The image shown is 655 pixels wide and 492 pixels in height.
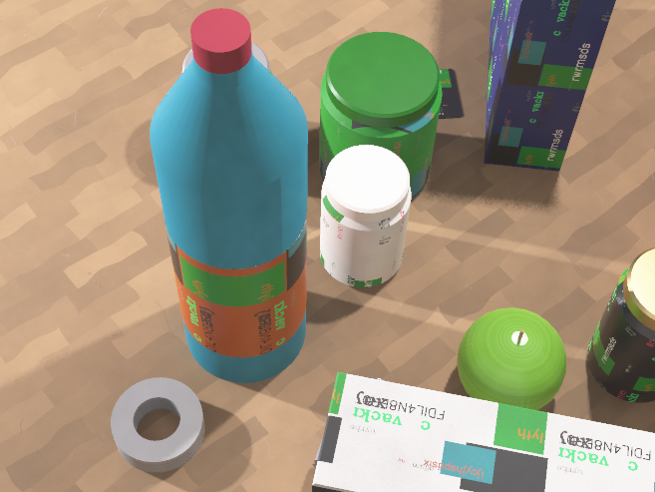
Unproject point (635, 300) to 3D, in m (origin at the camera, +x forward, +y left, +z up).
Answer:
(0.702, -0.196, -0.035)

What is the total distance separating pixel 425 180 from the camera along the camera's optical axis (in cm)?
87.3

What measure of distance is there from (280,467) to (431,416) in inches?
12.13

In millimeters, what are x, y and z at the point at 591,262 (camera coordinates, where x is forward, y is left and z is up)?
(851, -204, -13)

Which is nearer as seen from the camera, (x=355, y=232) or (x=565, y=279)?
(x=355, y=232)

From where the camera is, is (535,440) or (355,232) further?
(355,232)

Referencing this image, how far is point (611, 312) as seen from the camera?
2.417ft

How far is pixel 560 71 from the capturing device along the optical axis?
799 mm

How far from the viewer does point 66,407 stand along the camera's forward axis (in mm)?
777

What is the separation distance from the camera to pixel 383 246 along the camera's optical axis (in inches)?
30.88

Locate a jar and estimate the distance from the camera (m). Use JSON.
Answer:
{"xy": [381, 101], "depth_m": 0.783}

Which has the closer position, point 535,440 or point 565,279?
point 535,440

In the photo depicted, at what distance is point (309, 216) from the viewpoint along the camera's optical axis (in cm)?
86.9

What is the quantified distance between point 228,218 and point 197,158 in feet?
0.143

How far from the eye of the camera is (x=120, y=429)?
2.455ft

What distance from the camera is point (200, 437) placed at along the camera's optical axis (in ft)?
2.484

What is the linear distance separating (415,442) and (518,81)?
41.9 cm

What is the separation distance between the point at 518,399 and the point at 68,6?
538 mm
